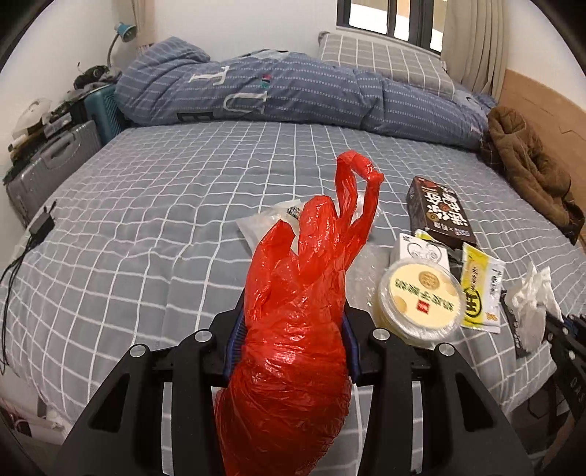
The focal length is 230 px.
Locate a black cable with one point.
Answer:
(22,256)

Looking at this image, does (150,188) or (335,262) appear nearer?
(335,262)

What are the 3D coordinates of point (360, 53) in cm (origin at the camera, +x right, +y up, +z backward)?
(30.1, 80.6, -68.5)

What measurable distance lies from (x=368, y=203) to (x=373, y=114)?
0.72 meters

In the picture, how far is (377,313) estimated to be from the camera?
7.18 inches

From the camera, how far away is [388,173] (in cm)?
46.5

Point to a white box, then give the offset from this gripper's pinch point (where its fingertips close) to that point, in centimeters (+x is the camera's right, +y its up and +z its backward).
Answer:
(421, 250), offset (15.7, 2.3, -10.6)

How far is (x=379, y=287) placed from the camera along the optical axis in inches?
7.02

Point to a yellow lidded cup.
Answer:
(419,298)

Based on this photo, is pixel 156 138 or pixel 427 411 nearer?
pixel 427 411

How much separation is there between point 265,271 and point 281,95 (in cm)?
70.9

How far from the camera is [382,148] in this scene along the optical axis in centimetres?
60.5

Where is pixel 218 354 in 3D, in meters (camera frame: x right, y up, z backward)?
(-0.025, -0.039, -0.068)

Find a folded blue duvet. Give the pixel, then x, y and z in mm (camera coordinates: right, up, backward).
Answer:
(293,95), at (9, 464, -612)

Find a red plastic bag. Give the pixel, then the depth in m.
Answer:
(297, 330), 0.074 m

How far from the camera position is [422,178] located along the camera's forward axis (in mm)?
344

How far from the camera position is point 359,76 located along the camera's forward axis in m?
0.59

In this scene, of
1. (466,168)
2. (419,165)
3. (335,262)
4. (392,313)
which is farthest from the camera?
(466,168)

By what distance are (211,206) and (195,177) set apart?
0.409 feet

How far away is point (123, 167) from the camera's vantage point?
0.46 metres

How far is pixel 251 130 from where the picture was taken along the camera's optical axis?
63.0 cm

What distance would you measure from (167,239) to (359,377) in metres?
0.30
